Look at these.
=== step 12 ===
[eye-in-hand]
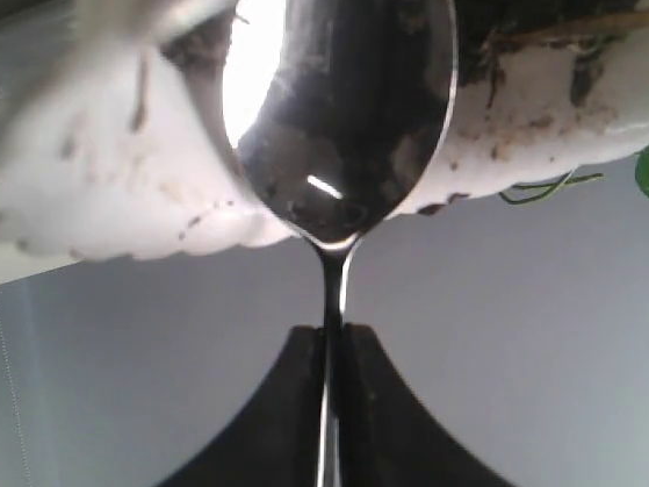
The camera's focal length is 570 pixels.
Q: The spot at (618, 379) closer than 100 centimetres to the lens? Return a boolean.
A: true
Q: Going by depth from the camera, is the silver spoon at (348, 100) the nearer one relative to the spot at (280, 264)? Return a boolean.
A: true
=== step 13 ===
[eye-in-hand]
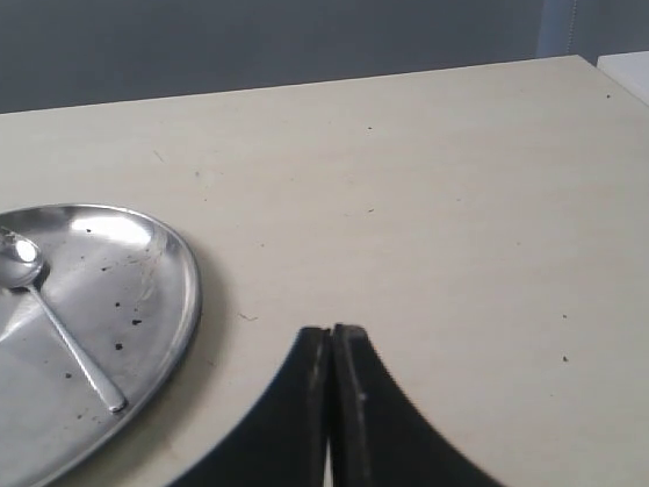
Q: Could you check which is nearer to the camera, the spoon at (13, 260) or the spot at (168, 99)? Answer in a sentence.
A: The spoon at (13, 260) is nearer.
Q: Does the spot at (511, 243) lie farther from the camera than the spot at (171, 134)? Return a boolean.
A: false
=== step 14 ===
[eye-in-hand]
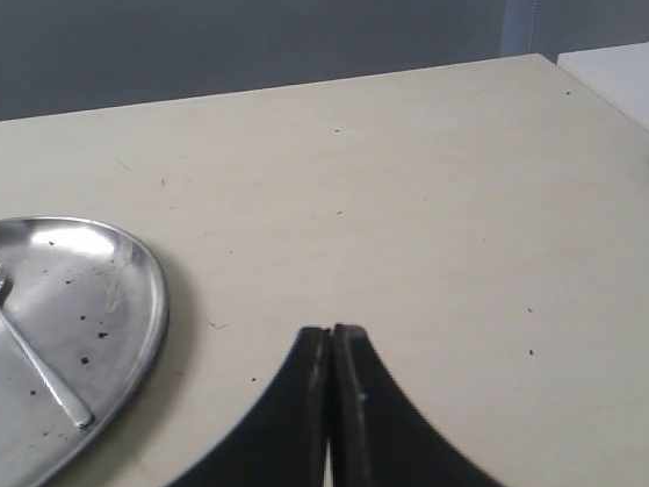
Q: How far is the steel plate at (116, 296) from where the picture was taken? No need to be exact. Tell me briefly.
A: 39 centimetres, roughly.
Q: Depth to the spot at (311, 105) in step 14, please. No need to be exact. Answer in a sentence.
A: I'd say 62 centimetres.
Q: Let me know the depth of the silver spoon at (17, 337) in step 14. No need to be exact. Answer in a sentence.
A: The camera is 37 centimetres from the silver spoon at (17, 337) in step 14.
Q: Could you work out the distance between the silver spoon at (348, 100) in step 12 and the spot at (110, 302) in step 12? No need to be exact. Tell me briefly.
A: About 97 centimetres, straight-line.
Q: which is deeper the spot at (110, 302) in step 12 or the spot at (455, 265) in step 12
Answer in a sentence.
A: The farther one is the spot at (110, 302) in step 12.
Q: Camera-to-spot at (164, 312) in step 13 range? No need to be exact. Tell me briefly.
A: 38 centimetres.
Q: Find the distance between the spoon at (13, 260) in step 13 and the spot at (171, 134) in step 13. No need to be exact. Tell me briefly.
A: Around 22 centimetres, point to point.
